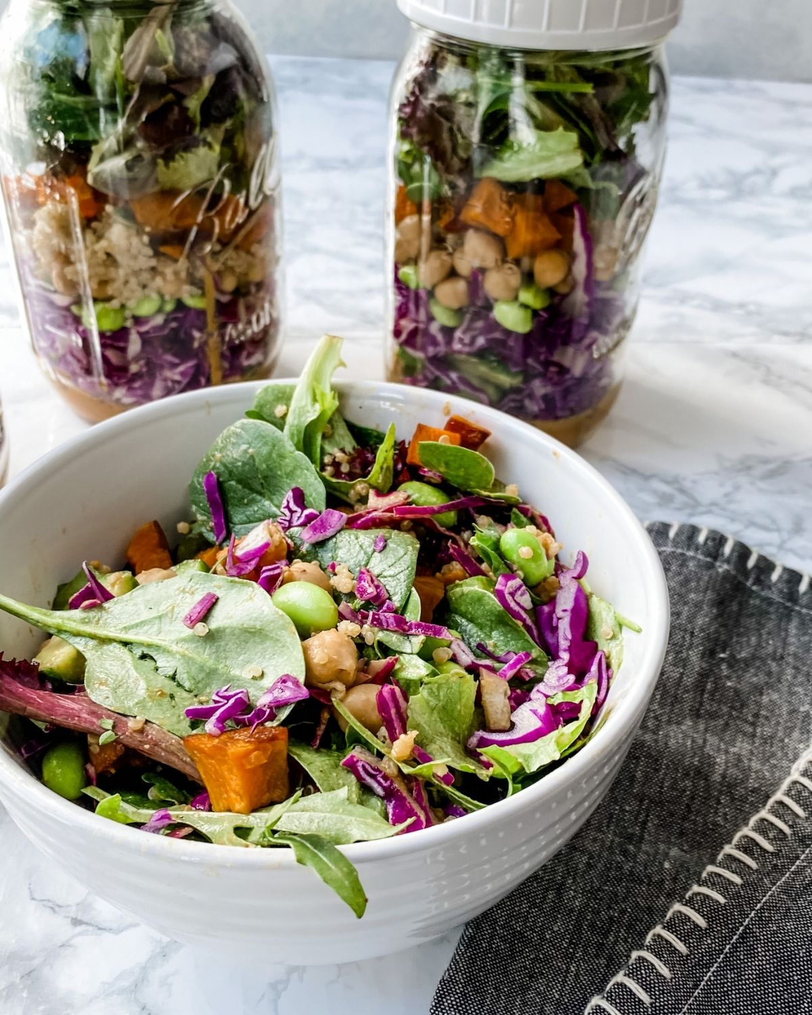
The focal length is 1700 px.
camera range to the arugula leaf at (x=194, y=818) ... 32.7 centimetres
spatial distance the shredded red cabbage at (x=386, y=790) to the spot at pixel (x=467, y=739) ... 2.8 centimetres
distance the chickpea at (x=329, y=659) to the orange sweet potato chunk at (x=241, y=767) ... 3.2 centimetres
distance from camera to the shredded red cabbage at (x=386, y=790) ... 33.9 centimetres
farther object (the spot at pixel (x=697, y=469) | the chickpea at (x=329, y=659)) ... The spot at pixel (x=697, y=469)
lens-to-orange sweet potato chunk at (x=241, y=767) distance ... 33.2 centimetres
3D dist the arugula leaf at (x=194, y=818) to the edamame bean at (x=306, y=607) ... 5.6 centimetres
